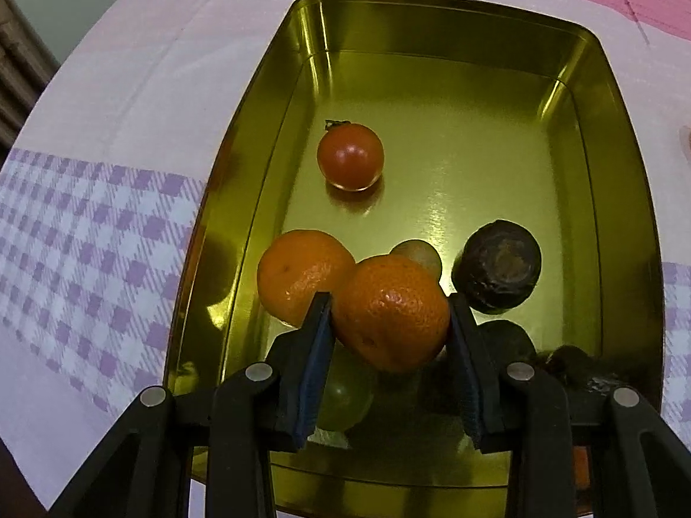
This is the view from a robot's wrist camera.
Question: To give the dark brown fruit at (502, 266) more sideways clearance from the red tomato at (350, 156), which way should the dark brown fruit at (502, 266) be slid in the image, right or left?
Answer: right

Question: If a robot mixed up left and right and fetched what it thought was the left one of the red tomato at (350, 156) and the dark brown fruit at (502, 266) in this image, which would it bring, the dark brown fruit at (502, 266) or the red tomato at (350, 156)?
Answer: the dark brown fruit

